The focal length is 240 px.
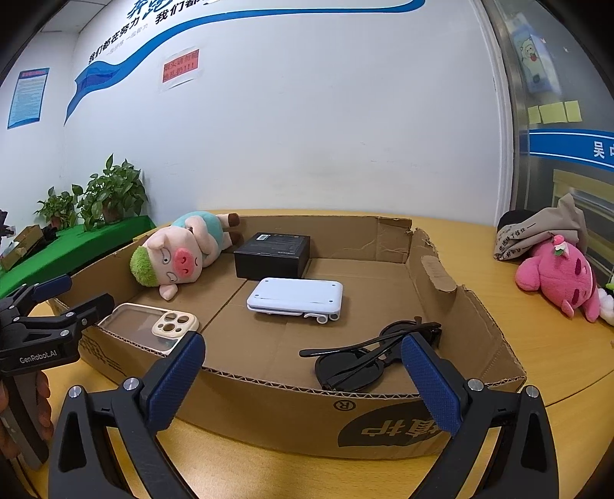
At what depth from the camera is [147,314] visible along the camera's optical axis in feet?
0.850

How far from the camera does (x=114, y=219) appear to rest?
0.898m

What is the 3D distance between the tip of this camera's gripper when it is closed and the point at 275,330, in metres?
0.131

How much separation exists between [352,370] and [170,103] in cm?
124.0

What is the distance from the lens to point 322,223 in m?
0.407

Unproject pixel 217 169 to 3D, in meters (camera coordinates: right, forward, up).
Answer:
(-0.367, 0.889, 0.403)

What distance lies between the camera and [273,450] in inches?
5.11

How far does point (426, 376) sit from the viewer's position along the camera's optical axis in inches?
3.03

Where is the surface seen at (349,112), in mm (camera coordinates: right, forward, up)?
(159, 705, 542)

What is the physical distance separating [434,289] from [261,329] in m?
0.202

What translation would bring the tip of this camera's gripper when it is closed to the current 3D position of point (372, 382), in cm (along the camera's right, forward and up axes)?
(5.6, 4.6, -6.1)

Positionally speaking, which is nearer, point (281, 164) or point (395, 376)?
point (395, 376)

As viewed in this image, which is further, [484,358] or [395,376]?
[395,376]

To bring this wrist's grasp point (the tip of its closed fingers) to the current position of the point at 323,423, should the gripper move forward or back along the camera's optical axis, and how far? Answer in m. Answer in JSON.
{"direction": "back", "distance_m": 0.030}

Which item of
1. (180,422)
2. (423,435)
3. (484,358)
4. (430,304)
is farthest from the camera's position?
(430,304)

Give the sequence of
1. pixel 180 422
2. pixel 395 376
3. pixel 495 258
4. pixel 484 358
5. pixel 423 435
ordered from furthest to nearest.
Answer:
1. pixel 495 258
2. pixel 395 376
3. pixel 180 422
4. pixel 484 358
5. pixel 423 435

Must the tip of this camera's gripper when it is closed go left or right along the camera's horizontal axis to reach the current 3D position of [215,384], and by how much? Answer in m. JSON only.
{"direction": "left", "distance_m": 0.046}

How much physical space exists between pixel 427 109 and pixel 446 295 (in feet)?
2.562

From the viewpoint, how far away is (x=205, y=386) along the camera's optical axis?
106 mm

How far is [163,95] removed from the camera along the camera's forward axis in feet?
2.529

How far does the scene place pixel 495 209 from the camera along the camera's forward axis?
2.291 feet

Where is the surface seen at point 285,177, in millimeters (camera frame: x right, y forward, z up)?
(-70, 854, 333)

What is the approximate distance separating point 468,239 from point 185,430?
728 millimetres

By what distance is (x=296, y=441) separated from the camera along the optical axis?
0.115 metres

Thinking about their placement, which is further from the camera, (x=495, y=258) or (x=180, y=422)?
(x=495, y=258)

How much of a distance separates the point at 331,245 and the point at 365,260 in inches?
2.59

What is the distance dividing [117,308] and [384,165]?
0.857 metres
